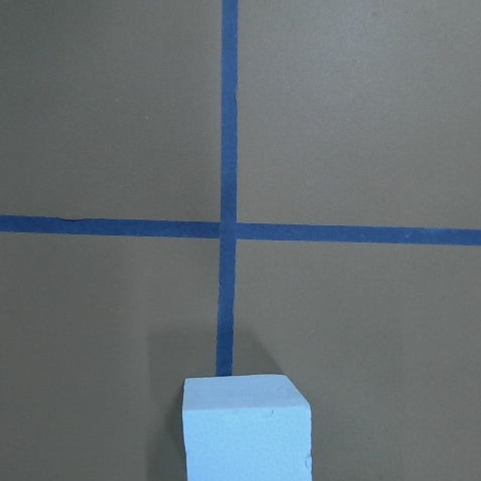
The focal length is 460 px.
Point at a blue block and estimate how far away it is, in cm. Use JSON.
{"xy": [246, 423], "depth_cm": 20.9}
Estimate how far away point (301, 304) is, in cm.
27.8
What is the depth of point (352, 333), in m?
0.277
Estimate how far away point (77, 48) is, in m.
0.285
